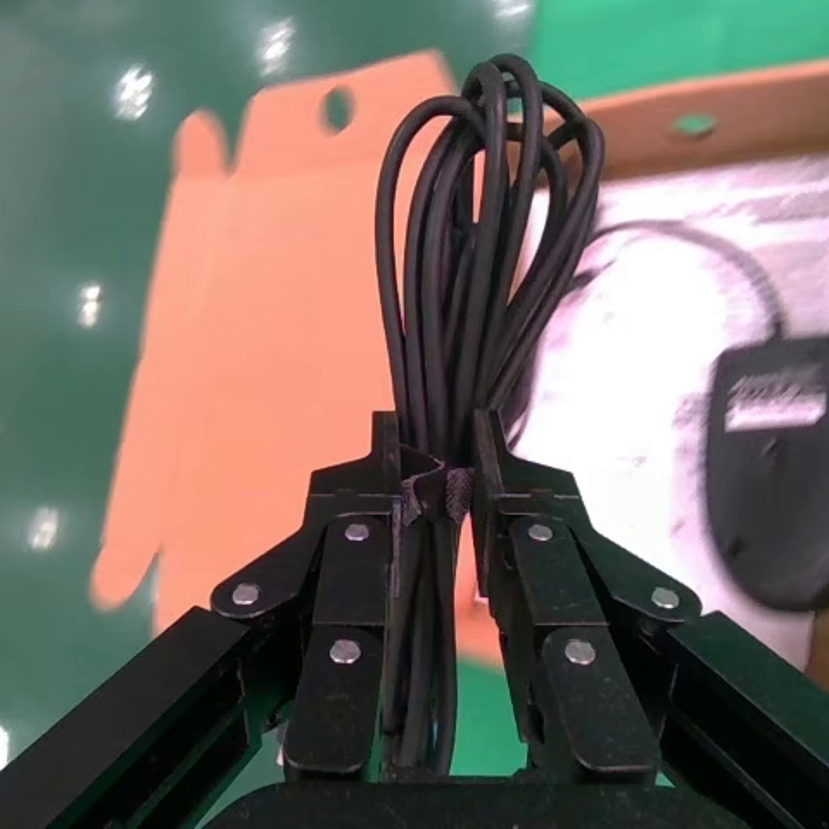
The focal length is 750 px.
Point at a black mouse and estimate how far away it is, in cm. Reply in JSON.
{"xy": [793, 482], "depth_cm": 26.7}
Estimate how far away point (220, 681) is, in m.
0.096
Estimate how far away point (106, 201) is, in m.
0.631
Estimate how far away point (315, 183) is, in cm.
41.6
